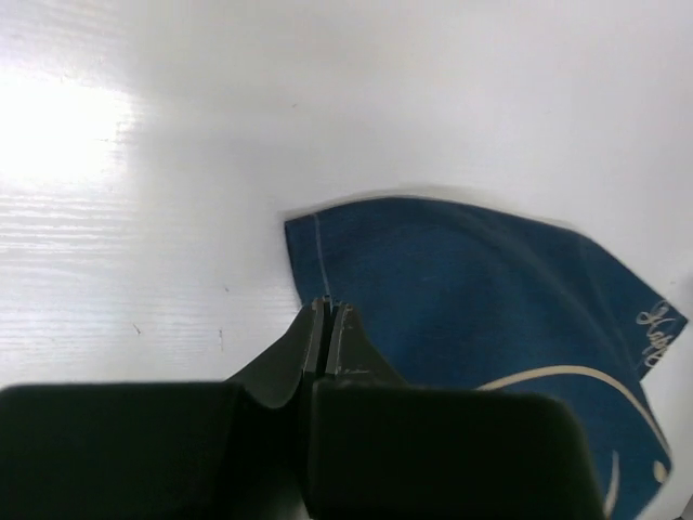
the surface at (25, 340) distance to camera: 21 cm.
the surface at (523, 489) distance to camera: 3 cm.
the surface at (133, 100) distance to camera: 19 cm.
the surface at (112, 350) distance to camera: 23 cm.
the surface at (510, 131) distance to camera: 28 cm.
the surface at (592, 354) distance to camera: 28 cm.
